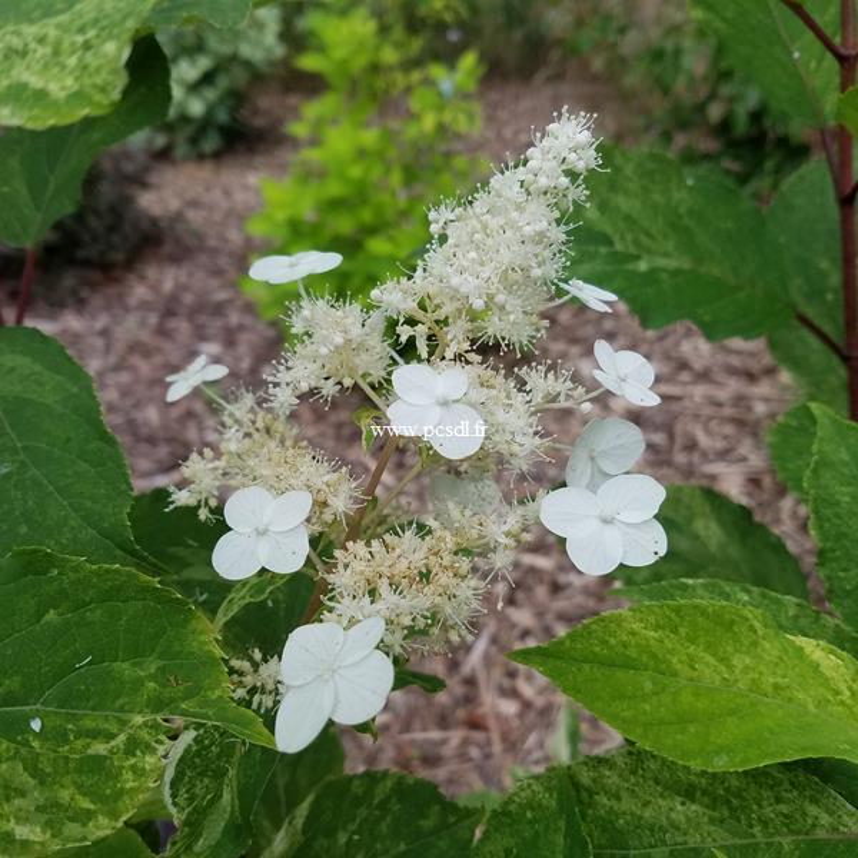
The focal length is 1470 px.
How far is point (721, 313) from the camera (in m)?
0.554
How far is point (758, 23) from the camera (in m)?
0.552
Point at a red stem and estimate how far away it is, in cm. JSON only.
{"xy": [26, 285], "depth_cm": 52.0}
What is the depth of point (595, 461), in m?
0.397
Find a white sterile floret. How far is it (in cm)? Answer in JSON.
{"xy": [331, 679], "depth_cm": 35.7}
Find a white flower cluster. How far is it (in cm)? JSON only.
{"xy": [442, 441], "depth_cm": 36.5}
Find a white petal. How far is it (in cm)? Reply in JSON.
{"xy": [362, 688], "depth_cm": 35.2}
